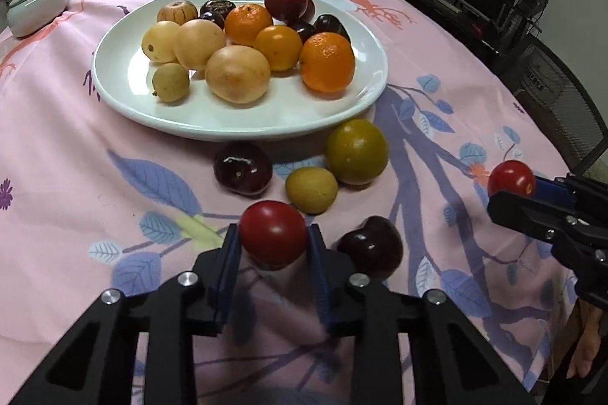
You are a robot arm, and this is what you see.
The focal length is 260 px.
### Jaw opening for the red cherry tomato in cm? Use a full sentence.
The physical width of the red cherry tomato comes out to 3.0 cm.

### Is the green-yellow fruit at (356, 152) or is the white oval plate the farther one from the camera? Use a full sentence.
Of the two, the green-yellow fruit at (356, 152) and the white oval plate, the farther is the white oval plate.

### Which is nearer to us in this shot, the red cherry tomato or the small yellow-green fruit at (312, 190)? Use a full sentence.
Checking the red cherry tomato against the small yellow-green fruit at (312, 190), the one with less depth is the red cherry tomato.

